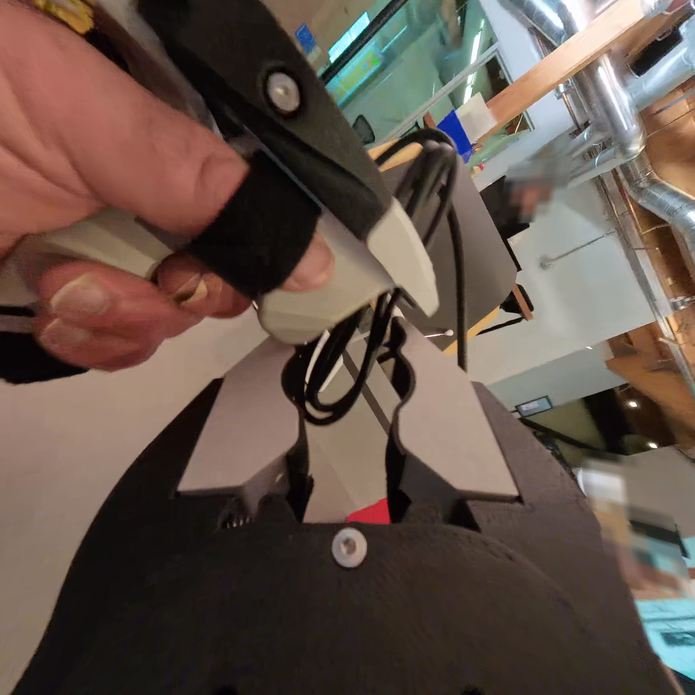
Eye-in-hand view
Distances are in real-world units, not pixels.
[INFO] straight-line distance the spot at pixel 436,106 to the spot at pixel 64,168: 207 inches.
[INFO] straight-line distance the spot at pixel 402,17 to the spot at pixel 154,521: 242 inches.
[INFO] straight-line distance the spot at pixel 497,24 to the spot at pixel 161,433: 187 inches.
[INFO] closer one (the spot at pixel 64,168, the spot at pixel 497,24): The spot at pixel 64,168.
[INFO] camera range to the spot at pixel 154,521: 2 inches.
